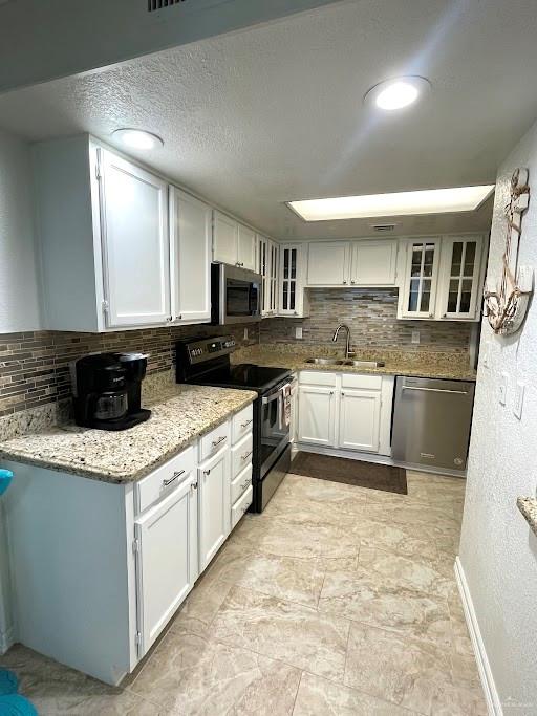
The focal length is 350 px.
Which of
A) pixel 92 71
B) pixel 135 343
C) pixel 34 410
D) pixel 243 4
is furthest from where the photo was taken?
pixel 135 343

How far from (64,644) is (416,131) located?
2533mm

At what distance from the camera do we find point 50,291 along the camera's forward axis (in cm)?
158

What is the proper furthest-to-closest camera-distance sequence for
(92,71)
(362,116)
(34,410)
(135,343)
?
(135,343), (34,410), (362,116), (92,71)

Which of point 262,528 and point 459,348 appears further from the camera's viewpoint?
point 459,348

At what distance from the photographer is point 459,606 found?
1.79 meters

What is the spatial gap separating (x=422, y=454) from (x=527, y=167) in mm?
2526

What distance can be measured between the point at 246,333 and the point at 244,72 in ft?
9.35

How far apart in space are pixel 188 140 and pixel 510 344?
158cm

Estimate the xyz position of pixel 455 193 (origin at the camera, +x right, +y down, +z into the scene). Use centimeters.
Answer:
(134, -118, 250)

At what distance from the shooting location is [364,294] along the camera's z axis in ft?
12.3

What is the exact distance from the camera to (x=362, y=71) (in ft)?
3.39

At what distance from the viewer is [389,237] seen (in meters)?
3.35

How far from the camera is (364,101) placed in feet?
3.86

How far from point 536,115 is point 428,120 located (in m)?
0.37

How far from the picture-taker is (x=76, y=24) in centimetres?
107

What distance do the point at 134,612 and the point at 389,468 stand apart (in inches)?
102

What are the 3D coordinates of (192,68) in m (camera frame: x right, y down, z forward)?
(-0.22, -0.85, 1.03)

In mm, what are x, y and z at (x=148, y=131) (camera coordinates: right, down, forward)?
(-483, -911, 1409)

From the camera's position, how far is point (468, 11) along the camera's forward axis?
2.67 feet

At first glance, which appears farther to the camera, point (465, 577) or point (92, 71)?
point (465, 577)

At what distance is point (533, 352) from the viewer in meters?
1.19

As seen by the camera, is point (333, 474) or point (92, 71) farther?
point (333, 474)
